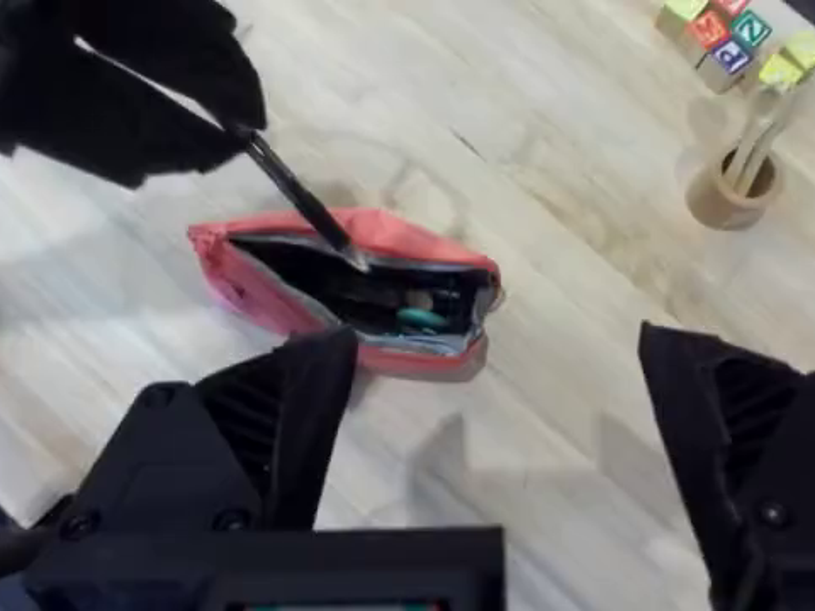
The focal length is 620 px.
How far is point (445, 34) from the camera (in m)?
0.56
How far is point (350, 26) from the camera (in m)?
0.56
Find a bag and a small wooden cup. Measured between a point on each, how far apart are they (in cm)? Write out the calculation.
Bag: pixel (416, 304), depth ≈ 47.6 cm
Small wooden cup: pixel (727, 211), depth ≈ 50.2 cm
Difference across the image ≈ 25.9 cm
Depth difference = 50.2 - 47.6 = 2.6 cm
Distance = √(difference across the image² + depth difference²) = √(25.9² + 2.6²) = 26.0 cm
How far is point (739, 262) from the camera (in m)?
0.53
